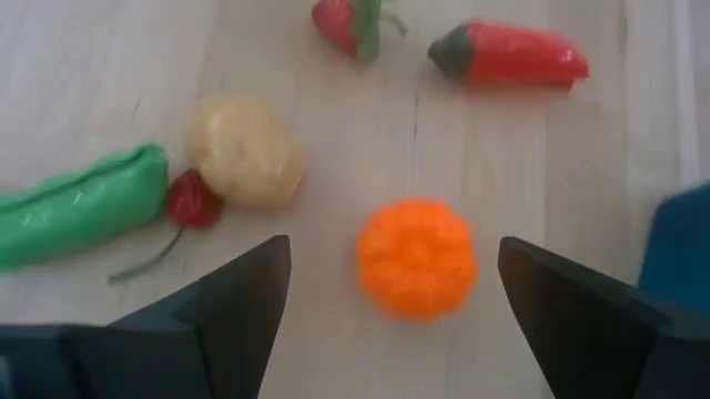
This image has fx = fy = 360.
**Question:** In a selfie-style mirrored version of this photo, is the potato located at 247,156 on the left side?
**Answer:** no

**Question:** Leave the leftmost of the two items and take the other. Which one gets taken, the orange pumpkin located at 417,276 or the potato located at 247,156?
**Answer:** the orange pumpkin

